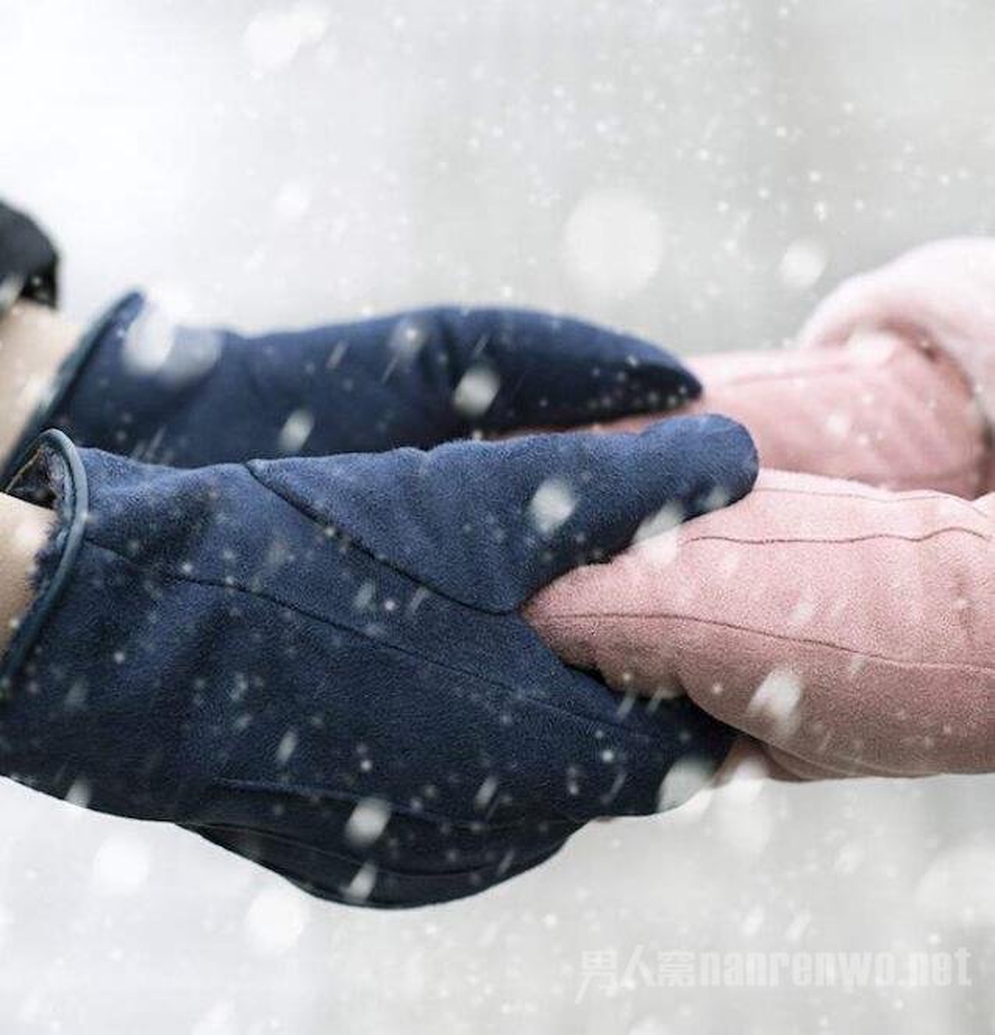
Prompt: Report the depth value at the suede glove near 345,383.
Response: about 584 millimetres

